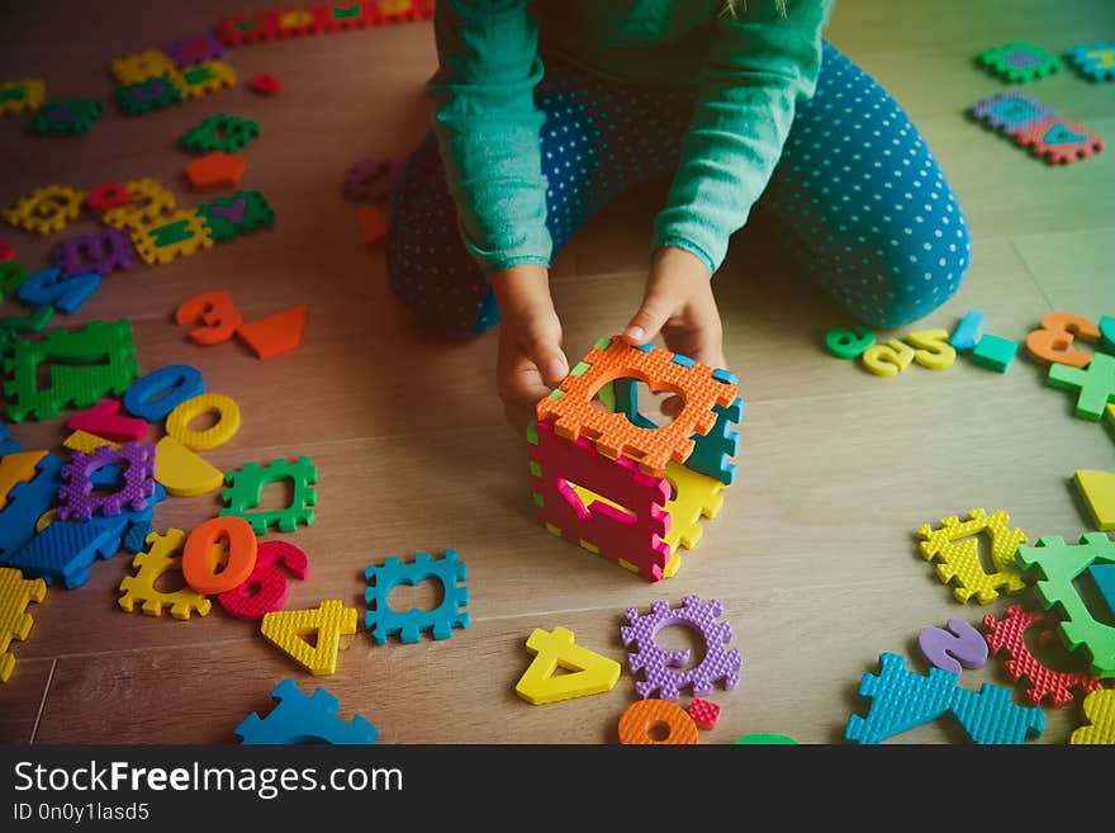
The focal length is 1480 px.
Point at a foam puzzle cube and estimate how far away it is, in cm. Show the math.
Pixel: (634, 457)
Opposite edges: (596, 553), (674, 355)
Size in pixels = √((674 - 596)² + (553 - 355)²) = 213 px
Real size ≈ 14.5 cm
Distance from the camera = focal length · real size / size in pixels = 1480 · 14.5 / 213 = 100.8 cm
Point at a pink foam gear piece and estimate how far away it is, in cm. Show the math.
Pixel: (599, 514)
Opposite edges: (530, 444), (669, 558)
Size in pixels = √((669 - 530)² + (558 - 444)²) = 180 px
Real size ≈ 12.4 cm
Distance from the camera = focal length · real size / size in pixels = 1480 · 12.4 / 180 = 102.0 cm
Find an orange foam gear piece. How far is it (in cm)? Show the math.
Pixel: (656, 378)
Opposite edges: (537, 406), (738, 396)
Size in pixels = √((738 - 537)² + (406 - 396)²) = 201 px
Real size ≈ 13.3 cm
Distance from the camera = focal length · real size / size in pixels = 1480 · 13.3 / 201 = 97.9 cm
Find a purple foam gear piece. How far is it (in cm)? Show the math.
Pixel: (675, 659)
Opposite edges: (621, 637), (741, 659)
Size in pixels = √((741 - 621)² + (659 - 637)²) = 122 px
Real size ≈ 8.3 cm
Distance from the camera = focal length · real size / size in pixels = 1480 · 8.3 / 122 = 100.7 cm
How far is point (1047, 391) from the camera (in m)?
1.151
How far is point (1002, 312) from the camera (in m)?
1.214
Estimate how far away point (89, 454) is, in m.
1.156
